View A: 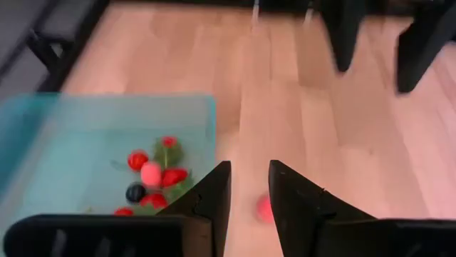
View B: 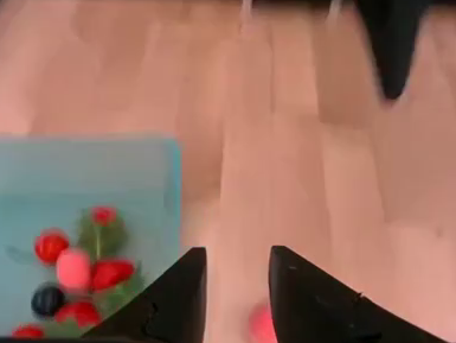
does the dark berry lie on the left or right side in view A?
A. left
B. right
A
